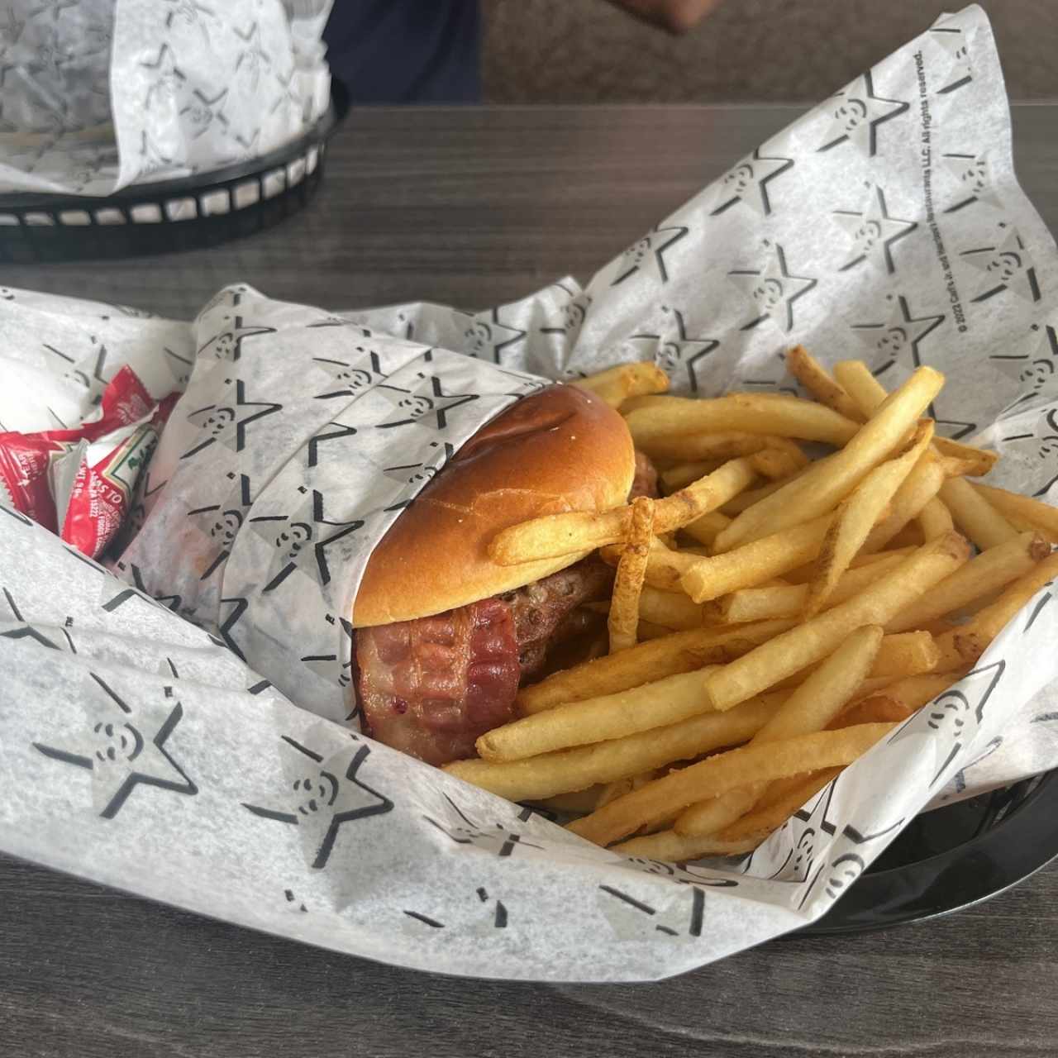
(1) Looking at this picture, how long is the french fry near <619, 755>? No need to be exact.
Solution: ~3 inches
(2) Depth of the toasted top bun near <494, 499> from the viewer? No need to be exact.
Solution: ~16 inches
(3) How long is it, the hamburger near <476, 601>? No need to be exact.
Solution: ~4 inches
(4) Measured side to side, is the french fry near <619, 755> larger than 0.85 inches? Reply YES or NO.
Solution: NO
